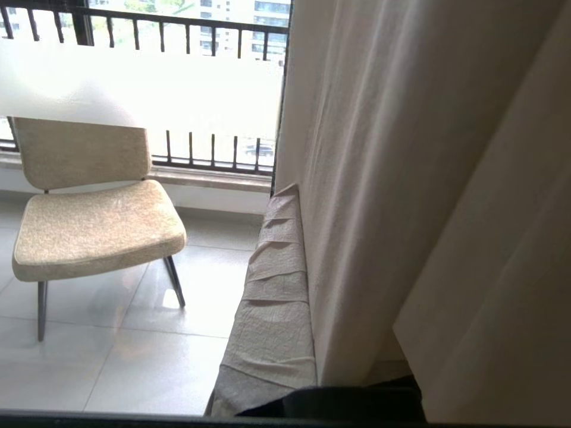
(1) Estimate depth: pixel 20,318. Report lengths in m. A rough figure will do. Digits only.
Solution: 1.5
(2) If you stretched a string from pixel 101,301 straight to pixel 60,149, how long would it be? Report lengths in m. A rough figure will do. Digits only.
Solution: 0.7
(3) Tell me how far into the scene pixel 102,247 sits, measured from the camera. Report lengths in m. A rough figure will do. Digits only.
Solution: 1.3
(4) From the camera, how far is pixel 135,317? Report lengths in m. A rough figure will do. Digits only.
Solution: 1.6
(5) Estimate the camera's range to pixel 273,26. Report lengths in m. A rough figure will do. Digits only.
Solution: 1.8
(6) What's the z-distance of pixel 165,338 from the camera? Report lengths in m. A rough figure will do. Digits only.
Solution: 1.5
